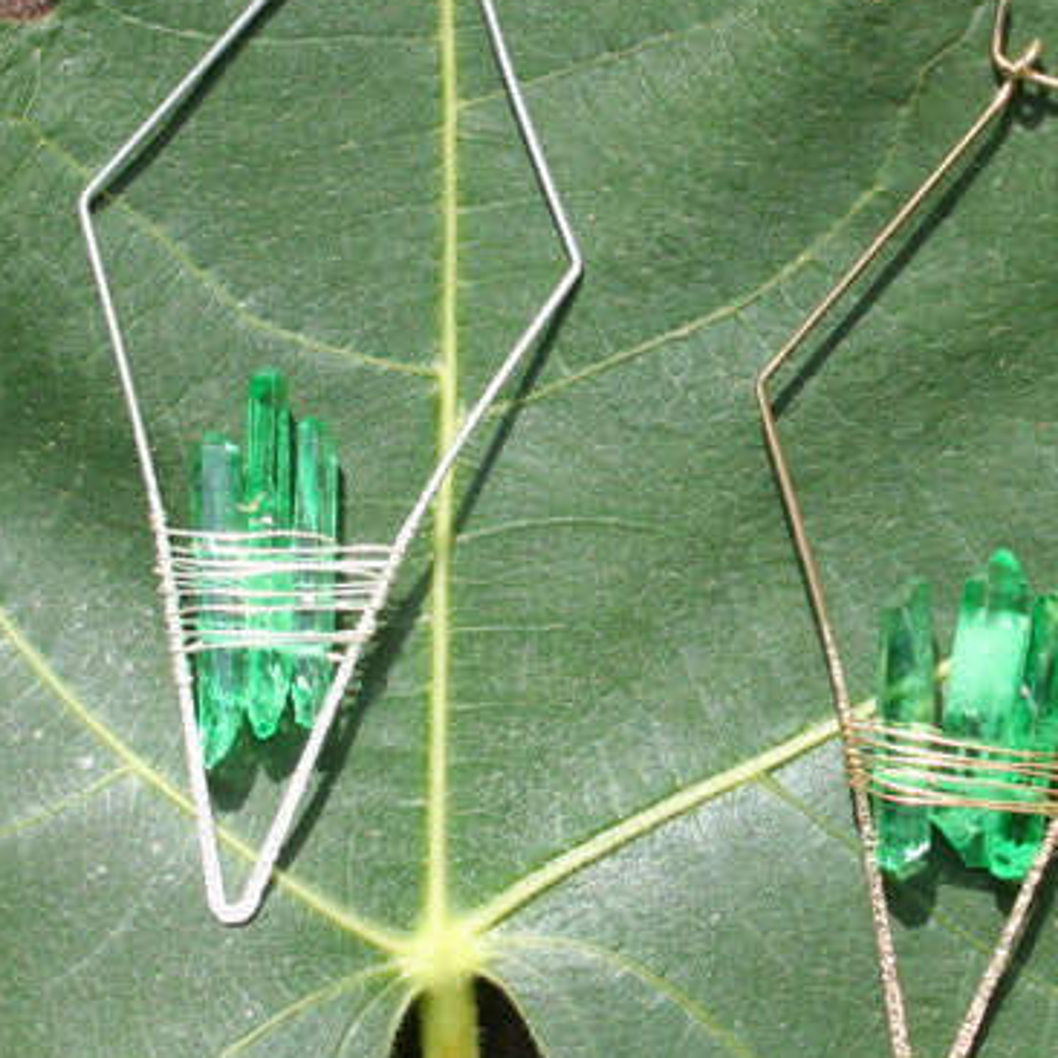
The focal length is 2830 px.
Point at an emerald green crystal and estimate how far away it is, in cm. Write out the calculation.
Pixel: (250, 594)
Edge pixels: (229, 750), (276, 371)
Span in pixels = √((276 − 229)² + (750 − 371)²) = 382 px
Actual span ≈ 2.6 cm
Distance = focal length × actual span / span in pixels = 2830 × 2.6 / 382 = 19.3 cm
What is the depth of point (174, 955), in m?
0.19
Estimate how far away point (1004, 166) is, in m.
0.19
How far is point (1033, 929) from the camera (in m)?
0.19
